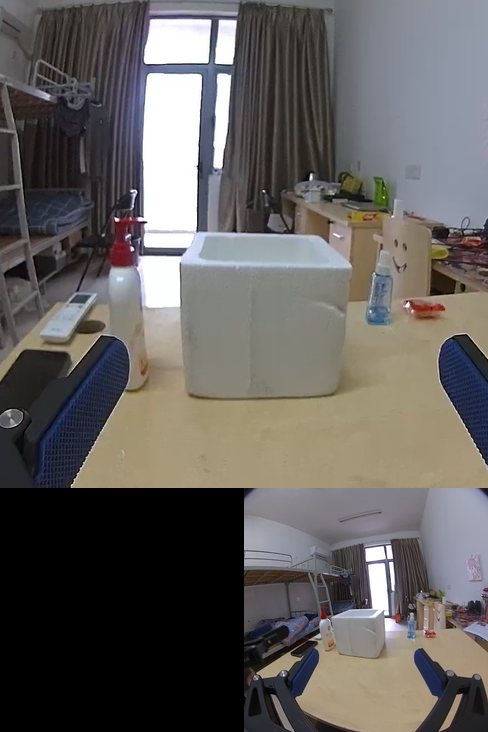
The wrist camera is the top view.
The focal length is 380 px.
[request] Based on this photo, what's the distance between the blue spray bottle at <378, 292> and the wooden table at <280, 475> (mm)? Answer in JSON.
[reply] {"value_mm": 395}
[request] Based on this photo, what's the distance between the black phone at <28, 382> and the white remote at <70, 316> (mm)? Answer in JSON.
[reply] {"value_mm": 194}
[request] Based on this photo, what's the distance between the lotion pump bottle at <126, 308> and the white foam box at <264, 313> (mm)? Answer in JSON.
[reply] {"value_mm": 150}
[request] Width of the white foam box at <264, 313> please. [mm] Answer in JSON.
[reply] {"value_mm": 174}
[request] Which is the far one, the white remote at <70, 316> or the wooden table at <280, 475>? Answer in JSON.
[reply] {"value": "white remote"}
[request] Who is nearer to the camera, the red packet at <423, 308> or the black phone at <28, 382>? Answer in JSON.
[reply] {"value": "black phone"}
